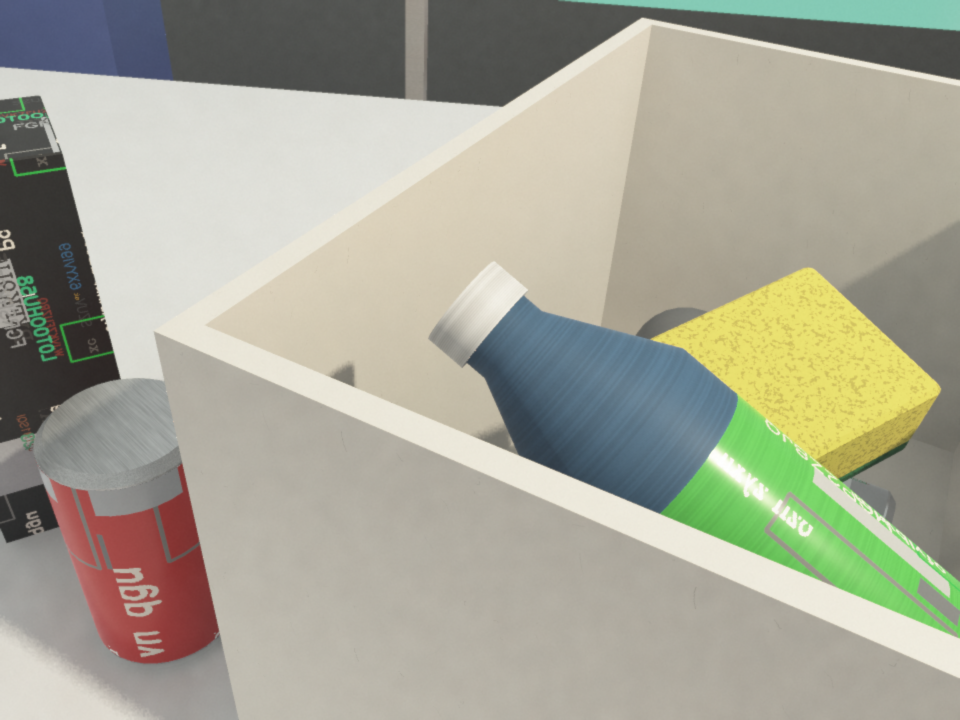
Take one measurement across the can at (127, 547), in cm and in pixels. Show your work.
Actual size ~ 13.1 cm
Opposite edges: (92, 387), (154, 664)
Apparent size = sqrt((154 - 92)**2 + (664 - 387)**2) = 284 px
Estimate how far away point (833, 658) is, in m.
0.170
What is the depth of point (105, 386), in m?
0.360
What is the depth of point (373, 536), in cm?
22.9
